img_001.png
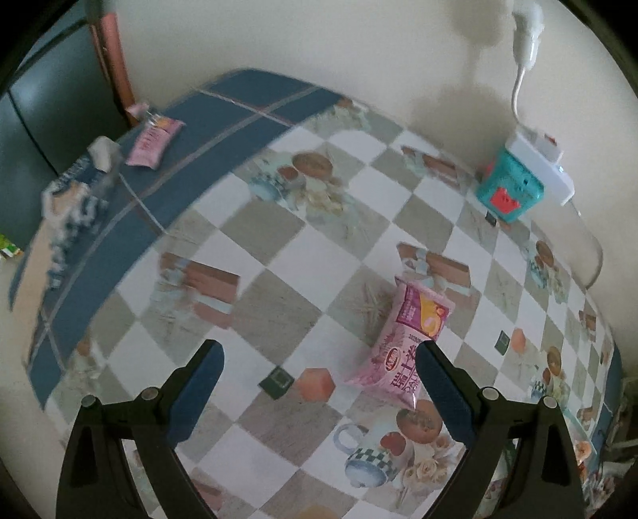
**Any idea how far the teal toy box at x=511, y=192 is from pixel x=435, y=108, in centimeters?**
around 17.0 cm

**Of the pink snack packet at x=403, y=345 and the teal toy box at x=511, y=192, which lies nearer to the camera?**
the pink snack packet

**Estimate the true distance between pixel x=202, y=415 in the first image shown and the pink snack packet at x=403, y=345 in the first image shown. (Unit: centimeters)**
around 17.3 cm

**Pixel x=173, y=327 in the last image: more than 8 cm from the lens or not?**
yes

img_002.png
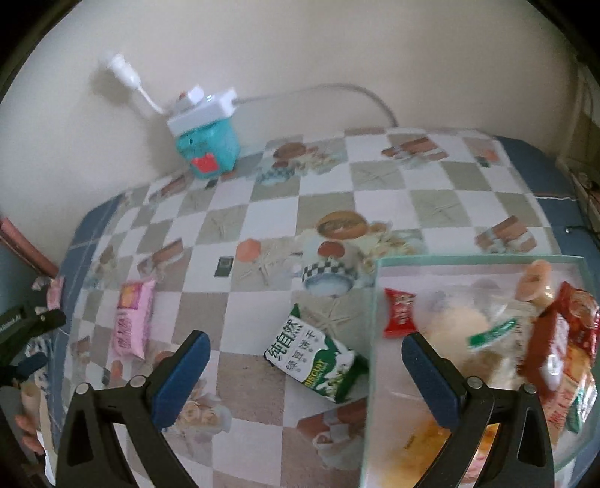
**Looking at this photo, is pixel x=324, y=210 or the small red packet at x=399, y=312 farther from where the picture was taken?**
pixel x=324, y=210

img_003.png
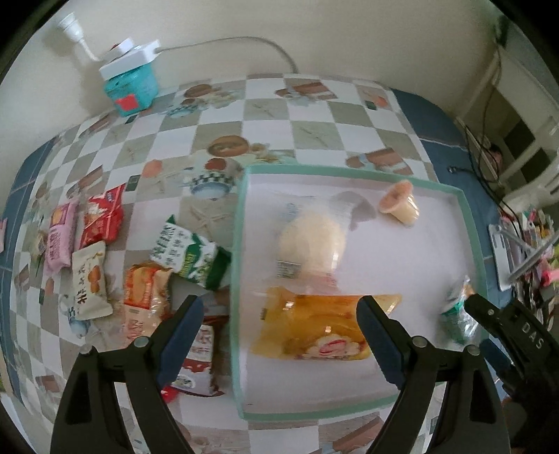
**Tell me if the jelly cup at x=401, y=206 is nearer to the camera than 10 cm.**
no

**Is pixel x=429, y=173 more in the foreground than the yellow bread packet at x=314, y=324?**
no

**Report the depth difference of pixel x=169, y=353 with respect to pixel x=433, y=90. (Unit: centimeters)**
around -24.9 cm

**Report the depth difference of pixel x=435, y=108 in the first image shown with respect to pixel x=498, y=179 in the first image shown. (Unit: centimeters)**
around 3.8 cm

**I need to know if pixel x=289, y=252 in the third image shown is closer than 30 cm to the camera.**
yes

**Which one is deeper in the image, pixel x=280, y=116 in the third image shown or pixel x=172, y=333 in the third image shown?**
pixel x=280, y=116 in the third image shown

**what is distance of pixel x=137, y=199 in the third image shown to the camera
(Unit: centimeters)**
around 21.7 cm

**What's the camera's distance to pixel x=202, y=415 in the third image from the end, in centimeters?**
around 16.4 cm

